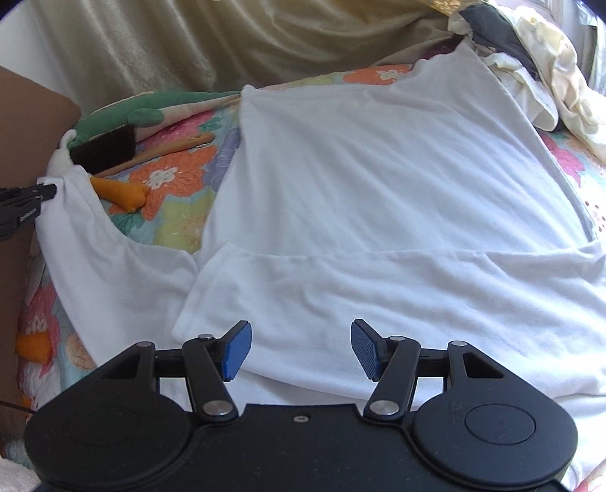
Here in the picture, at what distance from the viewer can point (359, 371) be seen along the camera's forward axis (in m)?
0.195

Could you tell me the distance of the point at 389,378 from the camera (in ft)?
0.225

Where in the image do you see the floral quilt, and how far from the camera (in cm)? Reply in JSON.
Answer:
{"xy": [178, 211], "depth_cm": 33.4}

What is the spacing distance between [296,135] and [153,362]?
37.2cm

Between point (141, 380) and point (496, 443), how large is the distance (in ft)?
0.290

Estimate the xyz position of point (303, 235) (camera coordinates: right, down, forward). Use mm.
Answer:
(3, -27, 273)

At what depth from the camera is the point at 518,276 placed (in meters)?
0.200

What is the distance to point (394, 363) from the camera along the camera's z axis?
0.076 meters

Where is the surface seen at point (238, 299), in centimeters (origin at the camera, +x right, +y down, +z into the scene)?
(-5.5, 3.2, 24.4)

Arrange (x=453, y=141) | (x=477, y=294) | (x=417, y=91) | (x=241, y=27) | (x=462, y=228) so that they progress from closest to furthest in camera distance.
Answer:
(x=477, y=294) < (x=462, y=228) < (x=453, y=141) < (x=417, y=91) < (x=241, y=27)

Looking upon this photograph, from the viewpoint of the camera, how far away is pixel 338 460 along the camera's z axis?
0.043 m

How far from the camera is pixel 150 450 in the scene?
40 mm

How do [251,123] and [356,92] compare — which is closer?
[251,123]

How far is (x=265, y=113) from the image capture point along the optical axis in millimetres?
425

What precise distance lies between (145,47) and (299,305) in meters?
0.868

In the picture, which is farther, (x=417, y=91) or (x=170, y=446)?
(x=417, y=91)

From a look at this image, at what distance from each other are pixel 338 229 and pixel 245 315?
0.391 feet

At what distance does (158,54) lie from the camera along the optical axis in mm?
587
